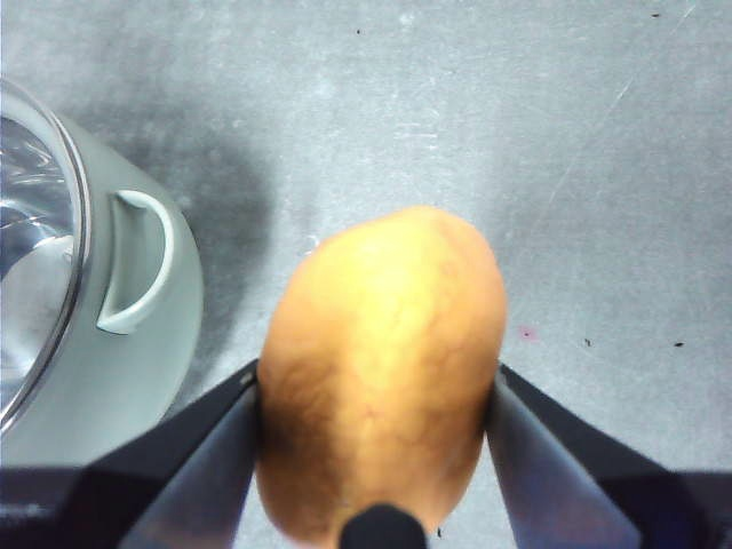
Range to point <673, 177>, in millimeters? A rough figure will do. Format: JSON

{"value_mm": 345}

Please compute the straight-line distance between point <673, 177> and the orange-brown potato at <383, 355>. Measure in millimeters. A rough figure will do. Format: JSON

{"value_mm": 327}

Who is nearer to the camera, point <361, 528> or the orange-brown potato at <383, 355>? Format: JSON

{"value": "point <361, 528>"}

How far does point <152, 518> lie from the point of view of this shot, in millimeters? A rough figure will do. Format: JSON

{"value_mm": 74}

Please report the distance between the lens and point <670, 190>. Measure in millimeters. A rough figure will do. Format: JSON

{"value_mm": 343}

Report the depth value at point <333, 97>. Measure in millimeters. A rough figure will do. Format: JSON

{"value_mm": 403}

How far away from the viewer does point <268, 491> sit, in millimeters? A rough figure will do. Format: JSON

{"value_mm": 112}

